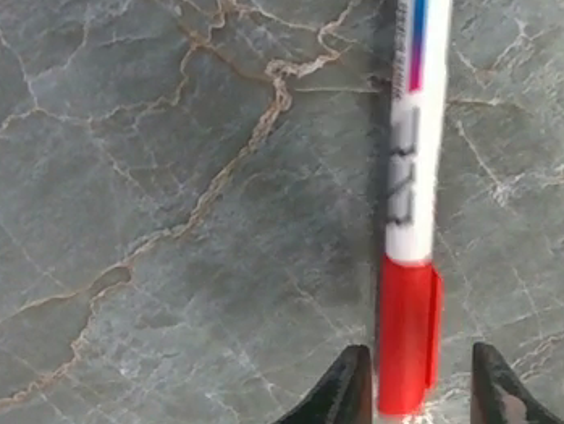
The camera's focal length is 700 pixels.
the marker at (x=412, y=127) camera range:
13.8 centimeters.
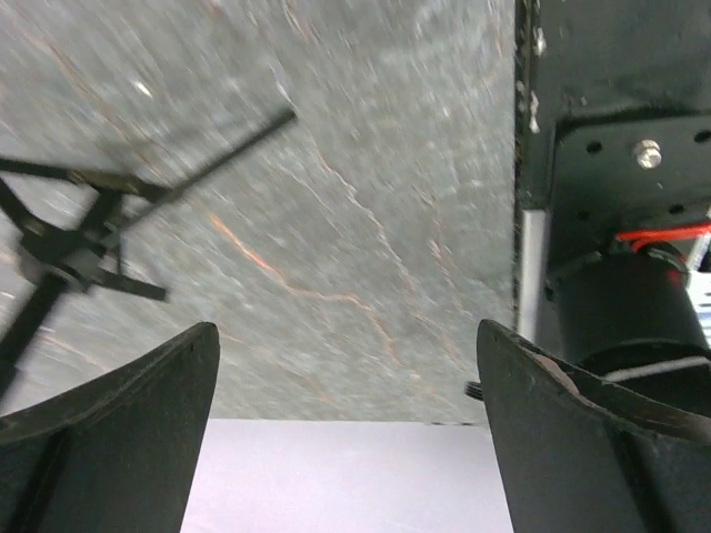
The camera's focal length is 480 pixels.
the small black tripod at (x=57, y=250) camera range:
20.5 centimeters.
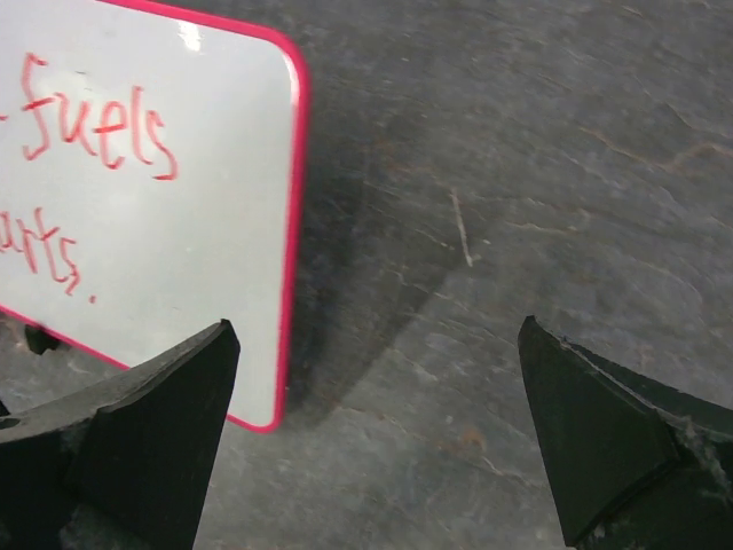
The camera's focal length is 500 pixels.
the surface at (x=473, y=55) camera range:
44.6 centimeters.
